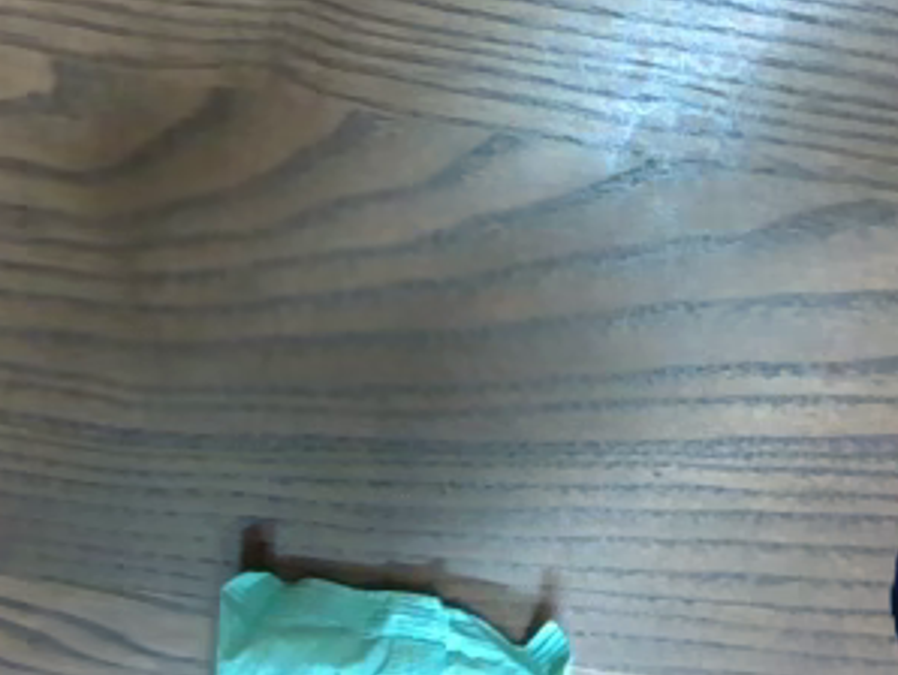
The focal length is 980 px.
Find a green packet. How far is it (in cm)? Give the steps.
Pixel: (348, 661)
Edges: (218, 653), (568, 653)
Apparent size = 568 − 218 = 350 px
True size ≈ 7.7 cm
Distance = focal length × true size / apparent size = 980 × 7.7 / 350 = 21.6 cm
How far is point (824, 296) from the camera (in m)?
0.215
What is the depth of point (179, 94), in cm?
21.5
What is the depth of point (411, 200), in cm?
21.6
